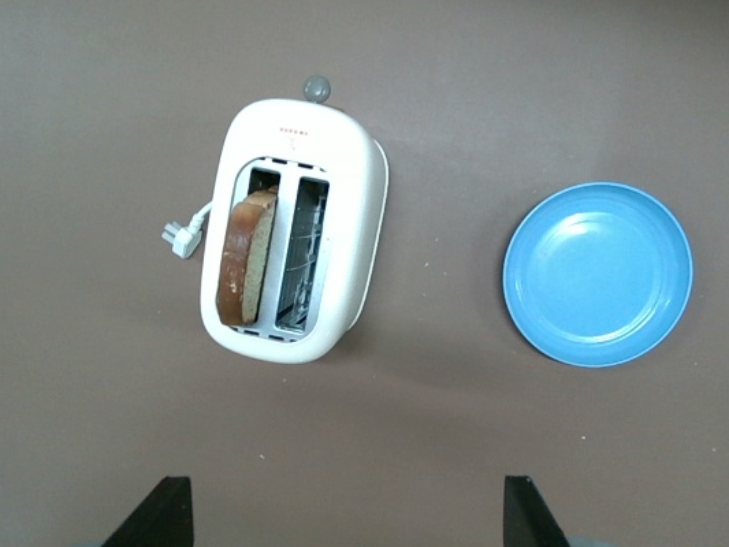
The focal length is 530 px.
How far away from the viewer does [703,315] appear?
0.57m

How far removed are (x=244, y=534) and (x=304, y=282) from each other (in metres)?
0.36

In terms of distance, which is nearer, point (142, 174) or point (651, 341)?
point (651, 341)

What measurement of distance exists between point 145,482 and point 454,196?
1.685 ft

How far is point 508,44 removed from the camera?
56.1cm

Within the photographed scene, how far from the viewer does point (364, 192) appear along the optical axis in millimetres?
442

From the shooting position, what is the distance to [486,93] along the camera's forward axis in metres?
0.57

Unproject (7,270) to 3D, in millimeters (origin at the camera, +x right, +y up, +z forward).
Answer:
(-430, 4, 650)

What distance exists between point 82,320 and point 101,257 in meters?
0.08

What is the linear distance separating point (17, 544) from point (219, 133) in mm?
592

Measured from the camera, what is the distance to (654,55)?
546mm

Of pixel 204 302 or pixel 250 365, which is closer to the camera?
pixel 204 302

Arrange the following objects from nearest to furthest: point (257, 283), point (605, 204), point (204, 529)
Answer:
point (257, 283) < point (605, 204) < point (204, 529)

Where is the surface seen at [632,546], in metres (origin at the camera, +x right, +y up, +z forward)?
(0.317, -0.322, 0.601)

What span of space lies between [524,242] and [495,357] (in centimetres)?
13.4

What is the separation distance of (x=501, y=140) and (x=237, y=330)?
1.120 ft

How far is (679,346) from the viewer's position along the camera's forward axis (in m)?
0.57

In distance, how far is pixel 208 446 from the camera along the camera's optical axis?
64.6cm

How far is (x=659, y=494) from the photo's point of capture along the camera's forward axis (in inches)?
23.29

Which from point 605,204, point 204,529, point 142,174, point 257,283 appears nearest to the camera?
point 257,283

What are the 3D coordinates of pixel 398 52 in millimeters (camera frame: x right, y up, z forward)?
(37, 237, 574)

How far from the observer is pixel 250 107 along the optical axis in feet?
1.44

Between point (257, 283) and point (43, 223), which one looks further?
point (43, 223)
